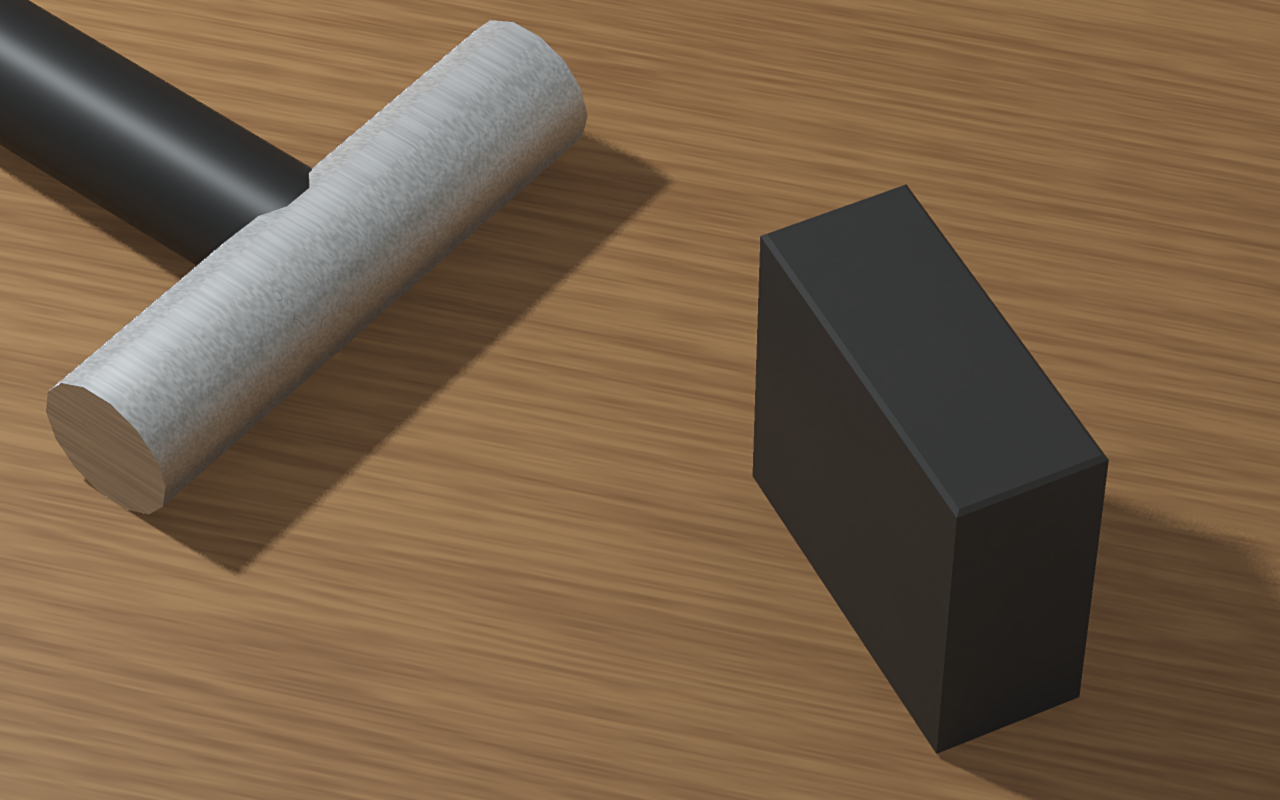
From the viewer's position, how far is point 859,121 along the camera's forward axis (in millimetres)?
804

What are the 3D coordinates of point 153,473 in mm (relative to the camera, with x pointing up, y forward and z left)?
(-12, 729, 80)

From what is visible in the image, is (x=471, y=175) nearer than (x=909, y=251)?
No

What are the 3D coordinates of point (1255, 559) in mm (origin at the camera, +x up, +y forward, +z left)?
(-26, 737, -102)

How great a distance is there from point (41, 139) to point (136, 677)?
0.359 ft

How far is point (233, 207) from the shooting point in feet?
2.49

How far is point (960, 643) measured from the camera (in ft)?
2.26

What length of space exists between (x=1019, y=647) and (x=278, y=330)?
5.39 inches

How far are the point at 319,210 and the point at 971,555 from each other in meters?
0.14

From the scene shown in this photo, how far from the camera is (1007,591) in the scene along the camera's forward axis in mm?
685

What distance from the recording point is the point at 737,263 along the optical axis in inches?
30.75

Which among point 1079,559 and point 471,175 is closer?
point 1079,559

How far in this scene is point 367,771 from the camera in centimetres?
70.8

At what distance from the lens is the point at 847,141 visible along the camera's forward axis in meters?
0.80

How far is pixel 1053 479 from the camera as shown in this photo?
2.198 feet

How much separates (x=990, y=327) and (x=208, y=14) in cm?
19.8

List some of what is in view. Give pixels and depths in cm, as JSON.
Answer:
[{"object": "box", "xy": [925, 466], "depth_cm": 67.1}]

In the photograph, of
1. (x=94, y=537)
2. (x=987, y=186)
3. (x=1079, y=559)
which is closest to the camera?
(x=1079, y=559)
